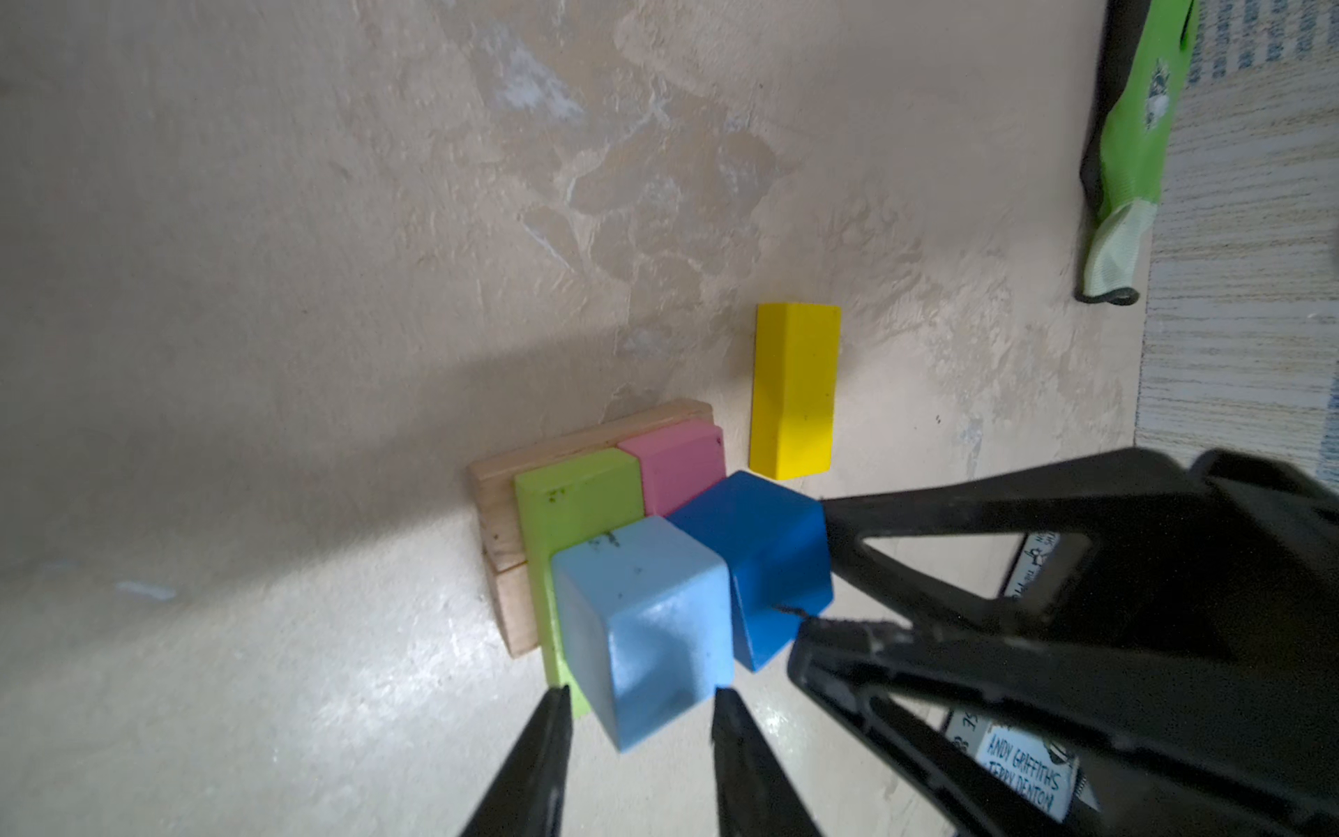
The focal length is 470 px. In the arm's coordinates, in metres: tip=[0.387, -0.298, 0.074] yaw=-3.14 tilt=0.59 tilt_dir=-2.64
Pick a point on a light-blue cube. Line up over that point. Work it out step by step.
Light-blue cube: at (646, 616)
Where the gripper would land: (639, 675)
Gap right in the image: about 0.001 m
Gap up in the image: about 0.012 m
Image right, in the arm's axes = (cos(yaw), sin(yaw)) = (cos(-3.14), sin(-3.14)) = (-1.000, -0.002)
Image up, in the arm's axes = (-sin(yaw), cos(yaw)) = (0.002, -1.000)
Move = gap right * image right + gap up * image up = 0.001 * (-1.000, -0.002) + 0.012 * (0.002, -1.000) = (-0.001, -0.012) m
Target = tip + move = (0.387, -0.298) + (-0.001, -0.012) = (0.386, -0.310) m
Length of the move = sqrt((-0.001)^2 + (-0.012)^2) = 0.012 m
Lined up already (within 0.02 m)? 0.012 < 0.02, so yes
